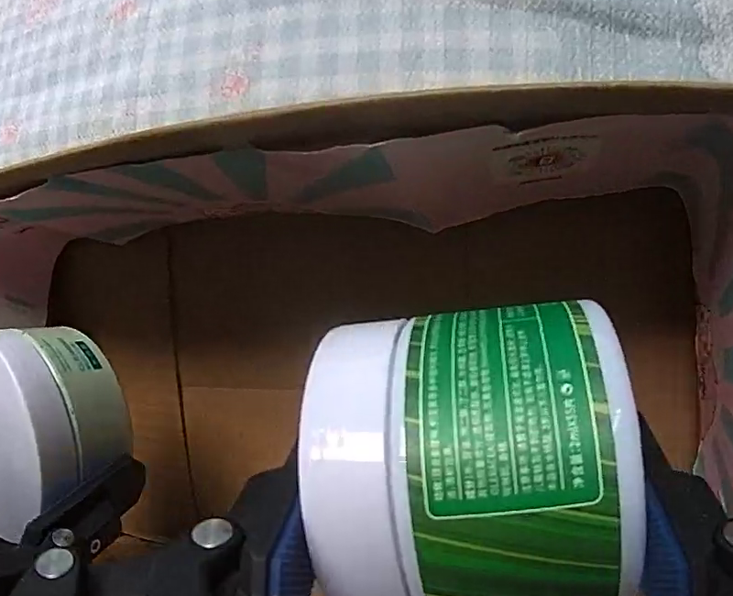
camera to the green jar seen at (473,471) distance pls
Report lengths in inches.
Around 3.3 in.
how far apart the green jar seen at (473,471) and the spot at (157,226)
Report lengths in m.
Around 0.195 m.
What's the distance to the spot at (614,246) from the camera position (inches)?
Around 7.4 in.
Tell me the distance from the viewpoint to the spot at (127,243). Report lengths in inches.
Around 9.8 in.
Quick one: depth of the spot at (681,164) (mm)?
Around 140 mm.
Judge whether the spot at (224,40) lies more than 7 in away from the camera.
Yes.
